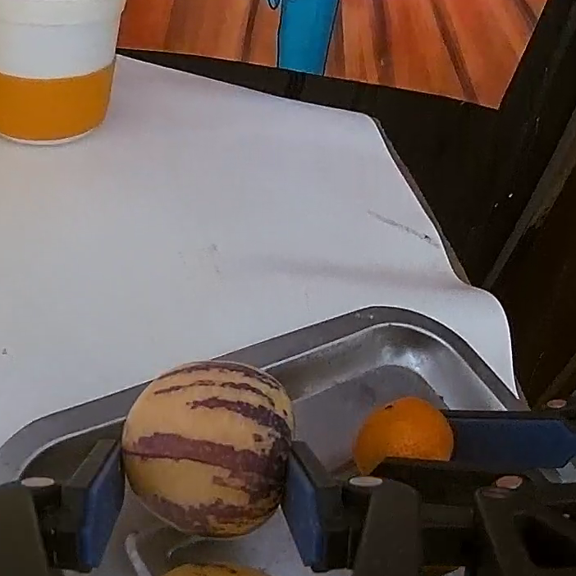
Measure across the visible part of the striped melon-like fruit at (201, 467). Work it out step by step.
True size: about 4.2 cm
Opposite edges: (190, 532), (220, 362)
Size in pixels = sqrt((220 - 190)^2 + (532 - 362)^2) = 173 px
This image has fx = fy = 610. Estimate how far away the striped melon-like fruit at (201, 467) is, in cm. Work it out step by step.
Depth = focal length * true size / size in pixels = 610 * 4.2 / 173 = 14.8 cm
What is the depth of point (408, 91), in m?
0.740
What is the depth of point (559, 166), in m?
0.818
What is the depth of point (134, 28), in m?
0.641
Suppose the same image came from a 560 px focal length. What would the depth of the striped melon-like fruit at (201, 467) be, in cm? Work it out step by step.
Depth = focal length * true size / size in pixels = 560 * 4.2 / 173 = 13.6 cm
